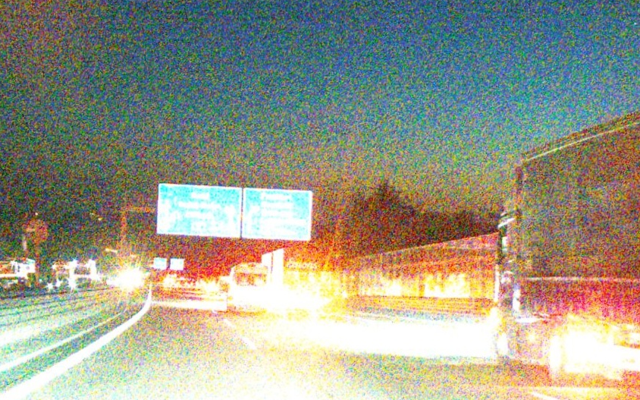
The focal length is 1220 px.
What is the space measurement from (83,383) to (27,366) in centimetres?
379

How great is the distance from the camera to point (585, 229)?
19410mm

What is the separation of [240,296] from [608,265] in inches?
1827

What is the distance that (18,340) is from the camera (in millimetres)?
27420

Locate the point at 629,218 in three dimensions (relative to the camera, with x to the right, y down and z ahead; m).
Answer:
(4.39, 0.25, 17.60)

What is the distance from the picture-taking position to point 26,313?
2638 centimetres

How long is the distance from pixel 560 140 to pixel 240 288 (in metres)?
43.9

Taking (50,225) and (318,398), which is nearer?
(318,398)

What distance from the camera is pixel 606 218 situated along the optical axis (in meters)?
18.5

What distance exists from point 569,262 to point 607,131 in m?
2.43

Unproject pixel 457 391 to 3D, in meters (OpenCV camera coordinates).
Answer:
(2.05, 2.71, 18.17)

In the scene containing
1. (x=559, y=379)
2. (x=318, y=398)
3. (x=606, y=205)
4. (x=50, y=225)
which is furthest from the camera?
(x=50, y=225)

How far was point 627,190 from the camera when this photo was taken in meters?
17.8

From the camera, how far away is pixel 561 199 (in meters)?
20.6

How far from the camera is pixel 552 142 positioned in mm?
21366

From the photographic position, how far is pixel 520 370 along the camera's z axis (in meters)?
23.2

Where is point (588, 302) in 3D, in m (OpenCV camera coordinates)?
(4.19, 1.53, 19.20)

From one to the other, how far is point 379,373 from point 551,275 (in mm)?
3439

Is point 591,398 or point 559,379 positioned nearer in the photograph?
point 591,398

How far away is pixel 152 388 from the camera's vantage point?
1793 centimetres

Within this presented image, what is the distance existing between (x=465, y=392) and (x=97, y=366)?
7.44 meters

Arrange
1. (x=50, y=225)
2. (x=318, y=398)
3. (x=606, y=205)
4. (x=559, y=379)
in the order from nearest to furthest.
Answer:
1. (x=318, y=398)
2. (x=606, y=205)
3. (x=559, y=379)
4. (x=50, y=225)
